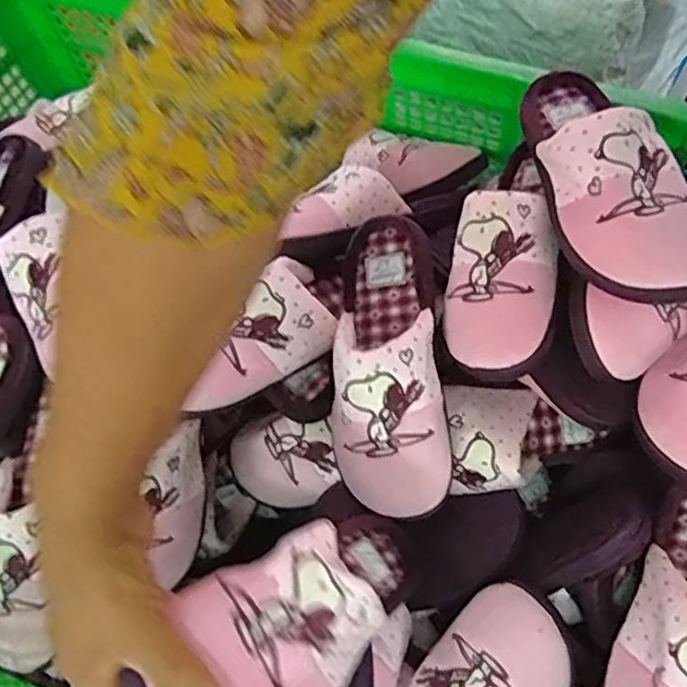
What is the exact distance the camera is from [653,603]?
402 millimetres

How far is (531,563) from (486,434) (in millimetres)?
112

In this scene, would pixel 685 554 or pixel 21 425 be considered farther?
pixel 21 425

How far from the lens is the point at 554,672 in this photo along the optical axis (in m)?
0.433

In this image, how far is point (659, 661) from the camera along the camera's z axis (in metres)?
0.372

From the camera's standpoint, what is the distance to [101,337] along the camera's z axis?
271 millimetres

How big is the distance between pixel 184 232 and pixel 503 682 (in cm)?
37.9

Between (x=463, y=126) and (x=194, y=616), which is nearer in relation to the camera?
(x=194, y=616)

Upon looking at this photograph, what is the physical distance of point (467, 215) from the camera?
0.494 m

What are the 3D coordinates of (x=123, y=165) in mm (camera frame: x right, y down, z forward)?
(-84, -68, 252)

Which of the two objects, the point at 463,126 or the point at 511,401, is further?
the point at 463,126

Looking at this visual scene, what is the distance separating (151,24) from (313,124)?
69 mm

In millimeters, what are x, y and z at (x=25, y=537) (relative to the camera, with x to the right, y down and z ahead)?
(-244, 150, 498)

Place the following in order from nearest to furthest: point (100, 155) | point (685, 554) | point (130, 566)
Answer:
point (100, 155) < point (130, 566) < point (685, 554)

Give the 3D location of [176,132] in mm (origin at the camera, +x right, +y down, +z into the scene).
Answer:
(-63, -80, 249)

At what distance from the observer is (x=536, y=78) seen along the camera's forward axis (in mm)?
559

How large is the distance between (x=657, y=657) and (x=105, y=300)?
38.4 centimetres

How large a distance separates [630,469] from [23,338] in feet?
1.690

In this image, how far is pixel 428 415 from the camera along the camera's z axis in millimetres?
474

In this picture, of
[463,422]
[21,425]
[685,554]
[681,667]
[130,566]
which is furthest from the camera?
[21,425]

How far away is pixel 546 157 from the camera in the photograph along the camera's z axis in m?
0.483

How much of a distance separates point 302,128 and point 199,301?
0.088 meters

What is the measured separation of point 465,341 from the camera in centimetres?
48.5
